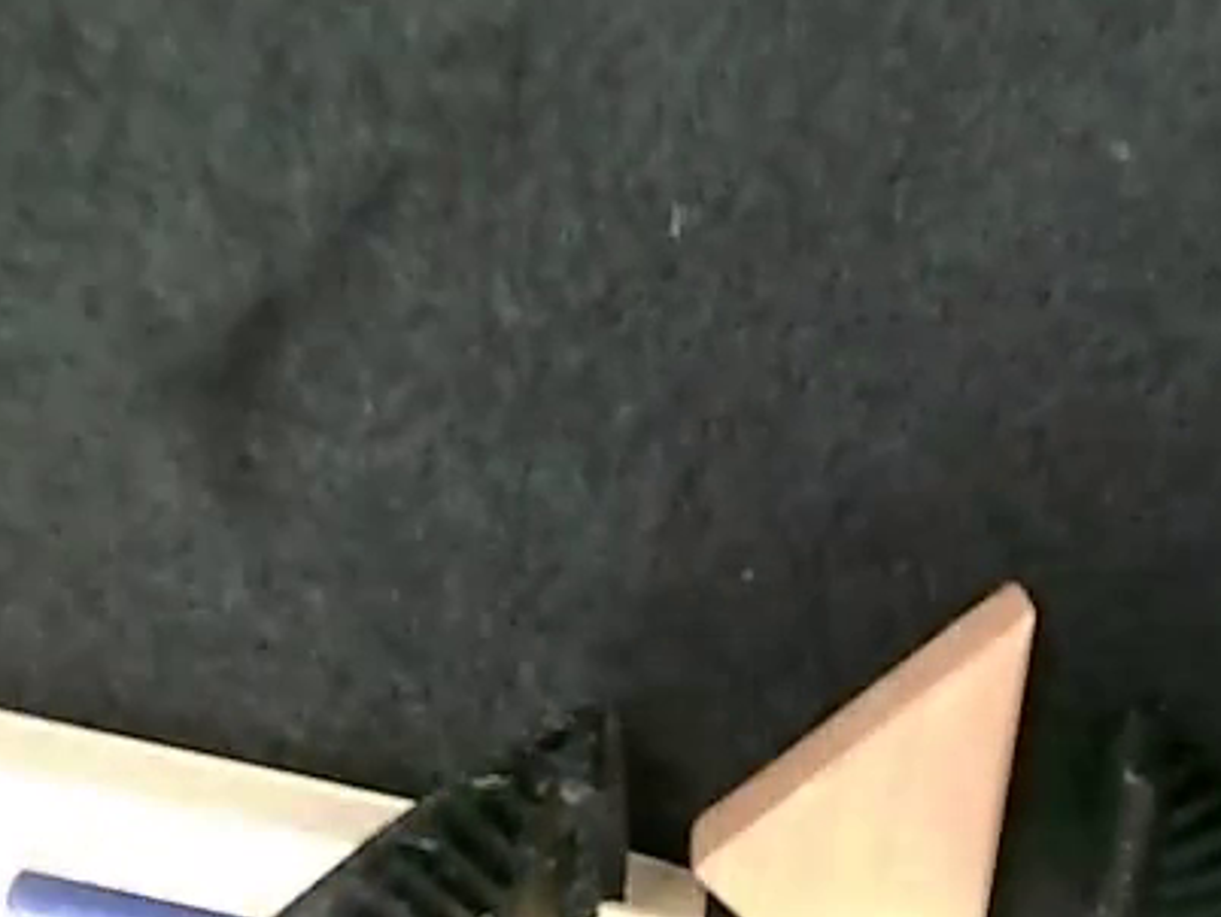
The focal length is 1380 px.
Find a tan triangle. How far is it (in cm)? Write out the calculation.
Location: (855, 848)
Endpoints: (716, 803), (995, 849)
Size in pixels = √((995 - 716)² + (849 - 803)²) = 283 px
Actual size ≈ 2.4 cm
Distance from the camera = focal length · actual size / size in pixels = 1380 · 2.4 / 283 = 11.7 cm
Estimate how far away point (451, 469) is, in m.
0.112
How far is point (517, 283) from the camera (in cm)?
10.6
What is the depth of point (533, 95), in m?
0.100
